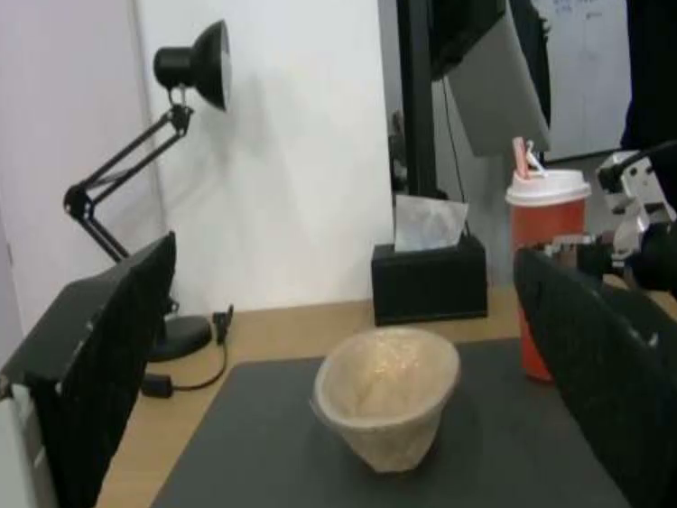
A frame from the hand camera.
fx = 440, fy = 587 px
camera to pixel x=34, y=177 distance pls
The camera is 1001 mm from pixel x=34, y=177.
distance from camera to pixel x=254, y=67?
It's 947 mm away.
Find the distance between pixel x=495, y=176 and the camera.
About 3079 mm.
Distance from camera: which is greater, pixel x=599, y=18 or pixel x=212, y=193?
Pixel x=599, y=18 sits farther back.
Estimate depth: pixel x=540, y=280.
Roughly 124 mm from the viewpoint.
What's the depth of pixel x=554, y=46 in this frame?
Roughly 2765 mm.
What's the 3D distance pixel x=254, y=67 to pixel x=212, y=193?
I get 231 mm.
